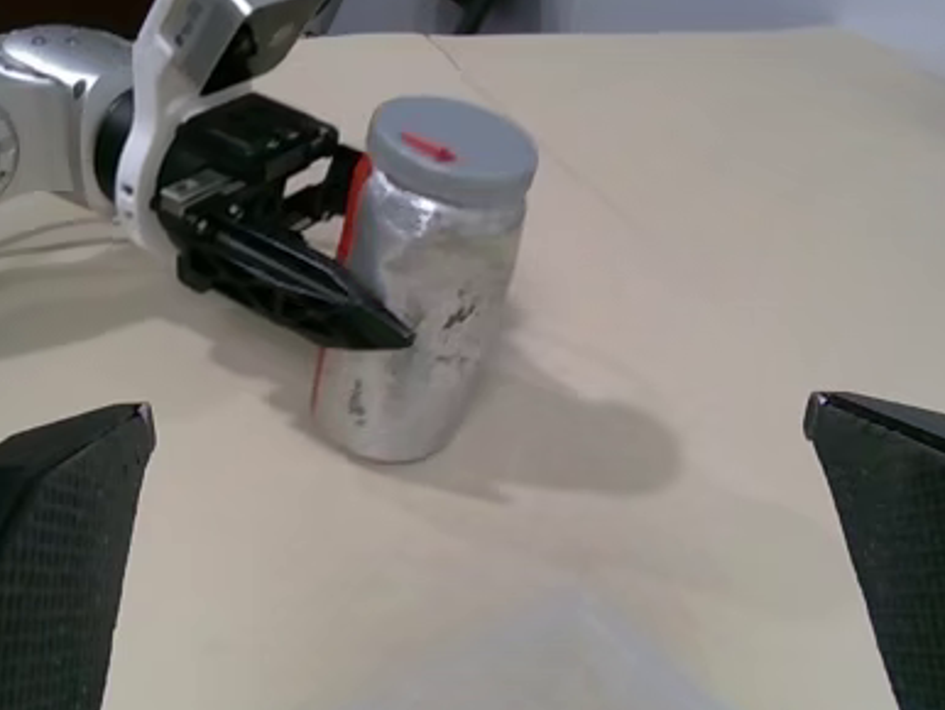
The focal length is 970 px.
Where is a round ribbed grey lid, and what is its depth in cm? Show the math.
Pixel: (451, 150)
Edges: (373, 125), (531, 177)
Apparent size = √((531 − 373)² + (177 − 125)²) = 166 px
Actual size ≈ 5.0 cm
Depth = focal length × actual size / apparent size = 970 × 5.0 / 166 = 29.2 cm
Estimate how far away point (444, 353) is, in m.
0.313
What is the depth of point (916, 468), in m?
0.083
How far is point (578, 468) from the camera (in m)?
0.343
